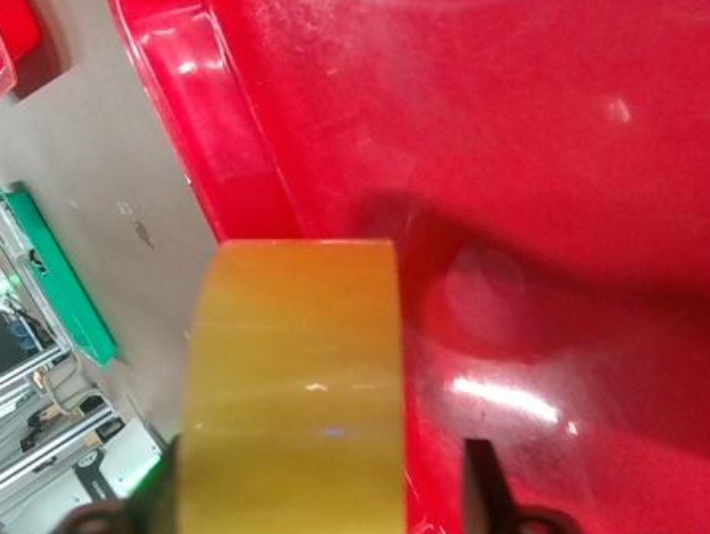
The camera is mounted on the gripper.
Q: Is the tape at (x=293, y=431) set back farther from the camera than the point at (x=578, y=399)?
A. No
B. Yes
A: A.
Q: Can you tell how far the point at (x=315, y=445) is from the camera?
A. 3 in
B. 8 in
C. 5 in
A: C.
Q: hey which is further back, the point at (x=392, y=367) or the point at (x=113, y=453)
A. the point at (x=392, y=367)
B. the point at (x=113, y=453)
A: B.
